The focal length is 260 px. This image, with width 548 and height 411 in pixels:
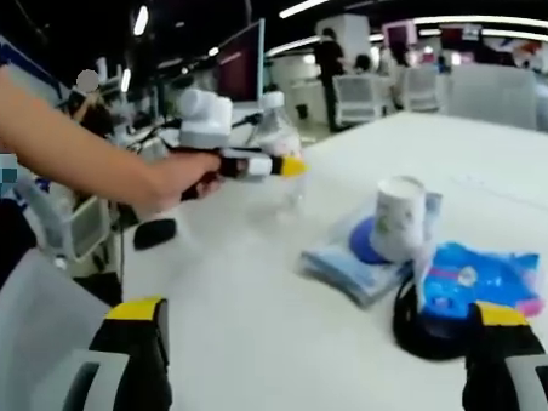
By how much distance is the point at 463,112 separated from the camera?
0.909m

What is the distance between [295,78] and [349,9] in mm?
2106

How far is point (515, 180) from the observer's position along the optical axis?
34.0 cm

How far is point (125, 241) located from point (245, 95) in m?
0.486

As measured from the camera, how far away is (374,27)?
14.604 feet

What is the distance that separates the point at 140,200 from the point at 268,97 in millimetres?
216

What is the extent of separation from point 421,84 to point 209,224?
289.5cm

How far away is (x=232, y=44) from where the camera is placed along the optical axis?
0.689 meters

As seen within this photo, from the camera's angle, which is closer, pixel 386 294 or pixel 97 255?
pixel 386 294

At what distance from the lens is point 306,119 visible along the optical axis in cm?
476.9

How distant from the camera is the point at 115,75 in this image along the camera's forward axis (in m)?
3.462

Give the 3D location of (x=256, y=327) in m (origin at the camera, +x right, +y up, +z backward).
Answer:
(-0.022, -0.129, -0.250)

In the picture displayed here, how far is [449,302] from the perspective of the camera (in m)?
0.167

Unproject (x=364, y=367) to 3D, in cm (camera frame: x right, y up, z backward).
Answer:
(7.2, -14.3, -18.1)

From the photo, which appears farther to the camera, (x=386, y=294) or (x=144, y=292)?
(x=144, y=292)

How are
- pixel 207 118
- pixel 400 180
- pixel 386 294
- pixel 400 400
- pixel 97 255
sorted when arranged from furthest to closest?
pixel 97 255 → pixel 207 118 → pixel 400 180 → pixel 386 294 → pixel 400 400

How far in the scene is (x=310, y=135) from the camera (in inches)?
151.36
